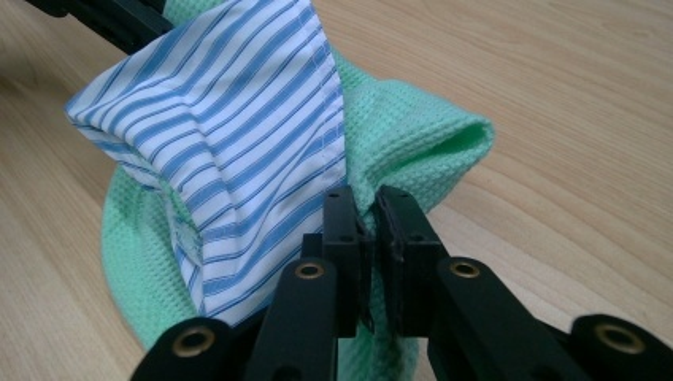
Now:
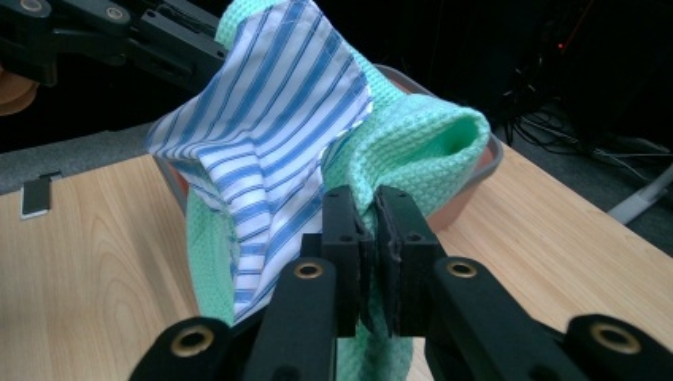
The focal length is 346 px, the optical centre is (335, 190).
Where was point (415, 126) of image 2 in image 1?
moved
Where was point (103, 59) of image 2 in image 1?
moved
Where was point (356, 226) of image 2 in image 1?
on the gripper
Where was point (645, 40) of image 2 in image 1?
out of view
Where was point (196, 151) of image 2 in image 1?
moved
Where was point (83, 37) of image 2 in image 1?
moved
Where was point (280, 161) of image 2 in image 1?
moved
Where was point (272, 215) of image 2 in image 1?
moved
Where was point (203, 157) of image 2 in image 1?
moved
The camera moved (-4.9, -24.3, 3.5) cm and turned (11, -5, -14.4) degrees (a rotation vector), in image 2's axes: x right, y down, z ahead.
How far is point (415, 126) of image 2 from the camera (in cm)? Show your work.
Match in image 1: it moved, so can't triangulate
Estimated depth ≈ 9.8 cm
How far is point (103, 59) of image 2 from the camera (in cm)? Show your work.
Match in image 1: it moved, so can't triangulate
Estimated depth ≈ 12.4 cm
